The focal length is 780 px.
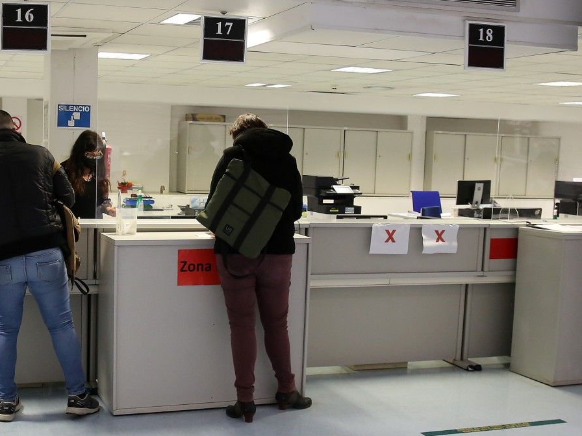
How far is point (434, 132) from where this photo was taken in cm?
1286

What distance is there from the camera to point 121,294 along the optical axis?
391 centimetres

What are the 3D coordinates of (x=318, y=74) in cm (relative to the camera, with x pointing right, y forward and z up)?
(32, 959, 174)

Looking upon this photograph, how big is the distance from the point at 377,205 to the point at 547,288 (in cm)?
677

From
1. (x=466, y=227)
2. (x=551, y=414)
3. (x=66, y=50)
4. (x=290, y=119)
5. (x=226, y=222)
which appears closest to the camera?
(x=226, y=222)

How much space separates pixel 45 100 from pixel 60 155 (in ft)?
2.36

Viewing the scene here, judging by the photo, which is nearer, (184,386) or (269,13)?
(184,386)

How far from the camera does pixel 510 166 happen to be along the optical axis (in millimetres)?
12730

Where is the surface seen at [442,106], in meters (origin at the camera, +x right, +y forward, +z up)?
(2.43, 13.08, 1.82)

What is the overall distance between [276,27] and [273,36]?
131mm

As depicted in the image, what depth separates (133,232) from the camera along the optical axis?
160 inches

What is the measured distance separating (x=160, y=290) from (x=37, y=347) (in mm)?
897

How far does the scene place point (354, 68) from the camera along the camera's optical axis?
8831 mm

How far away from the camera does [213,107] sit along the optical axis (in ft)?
37.3

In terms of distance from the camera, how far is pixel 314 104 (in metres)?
12.4

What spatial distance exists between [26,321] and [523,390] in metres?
3.02

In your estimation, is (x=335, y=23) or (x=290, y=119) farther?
(x=290, y=119)

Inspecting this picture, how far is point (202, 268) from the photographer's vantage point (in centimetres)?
404

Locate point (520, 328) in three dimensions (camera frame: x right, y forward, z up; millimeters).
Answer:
(1497, 5329, -732)

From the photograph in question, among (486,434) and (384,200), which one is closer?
(486,434)

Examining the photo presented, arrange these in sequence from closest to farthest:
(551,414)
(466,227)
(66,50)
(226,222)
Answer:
(226,222), (551,414), (466,227), (66,50)

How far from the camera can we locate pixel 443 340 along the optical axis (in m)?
5.45

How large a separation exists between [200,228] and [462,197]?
3.62m
